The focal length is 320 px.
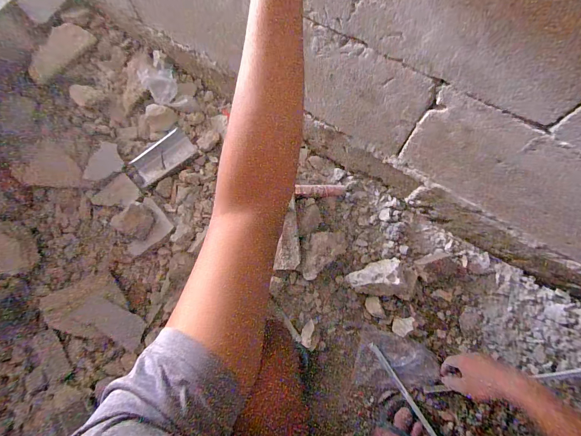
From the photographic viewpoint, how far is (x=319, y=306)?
65.7 cm

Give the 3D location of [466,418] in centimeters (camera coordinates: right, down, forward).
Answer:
(32.6, 37.2, 58.6)

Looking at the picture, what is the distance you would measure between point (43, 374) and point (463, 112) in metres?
0.861

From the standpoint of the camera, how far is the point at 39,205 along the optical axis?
0.709 metres

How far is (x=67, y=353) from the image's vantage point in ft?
2.046

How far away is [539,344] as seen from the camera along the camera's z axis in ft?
2.012

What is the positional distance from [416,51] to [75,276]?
74.6cm

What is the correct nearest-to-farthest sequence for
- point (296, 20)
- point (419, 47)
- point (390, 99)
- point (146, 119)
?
1. point (296, 20)
2. point (419, 47)
3. point (390, 99)
4. point (146, 119)

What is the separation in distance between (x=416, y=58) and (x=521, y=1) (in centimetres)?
11.4

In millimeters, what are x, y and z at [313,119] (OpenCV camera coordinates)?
(45, -190, 609)

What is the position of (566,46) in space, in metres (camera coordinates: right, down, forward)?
(0.240, -0.150, 0.275)

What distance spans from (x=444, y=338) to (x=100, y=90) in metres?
0.953

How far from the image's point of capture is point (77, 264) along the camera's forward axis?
0.686m

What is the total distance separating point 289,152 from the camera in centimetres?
31.3

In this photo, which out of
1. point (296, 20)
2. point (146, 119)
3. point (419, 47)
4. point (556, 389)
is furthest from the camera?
point (146, 119)

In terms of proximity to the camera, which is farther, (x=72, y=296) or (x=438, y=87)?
(x=72, y=296)

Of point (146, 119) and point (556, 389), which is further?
point (146, 119)

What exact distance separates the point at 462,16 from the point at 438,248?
0.487 meters

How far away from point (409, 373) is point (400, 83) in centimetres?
52.0

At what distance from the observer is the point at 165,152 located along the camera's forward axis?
738 millimetres

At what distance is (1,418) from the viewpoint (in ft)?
1.984

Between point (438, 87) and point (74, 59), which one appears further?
point (74, 59)

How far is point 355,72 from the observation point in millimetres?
448
